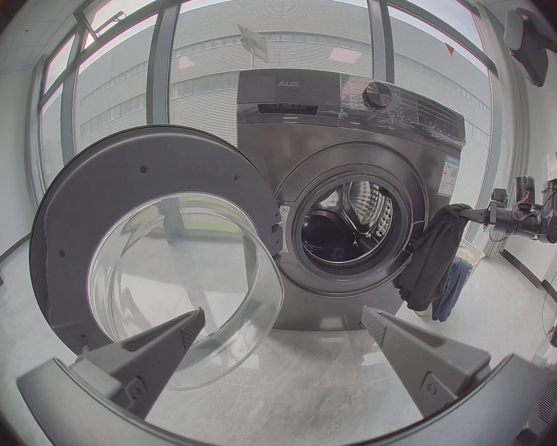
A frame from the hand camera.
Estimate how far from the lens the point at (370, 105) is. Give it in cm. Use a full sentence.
Relative to the camera, the point at (370, 105) sits at a depth of 27.1cm.
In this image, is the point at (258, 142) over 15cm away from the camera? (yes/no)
Yes.
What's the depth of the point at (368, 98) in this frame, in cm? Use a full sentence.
From the viewpoint of this photo, the point at (368, 98) is 26.8cm away.
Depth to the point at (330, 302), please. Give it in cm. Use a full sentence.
In camera coordinates, the point at (330, 302) has a depth of 51.3cm.
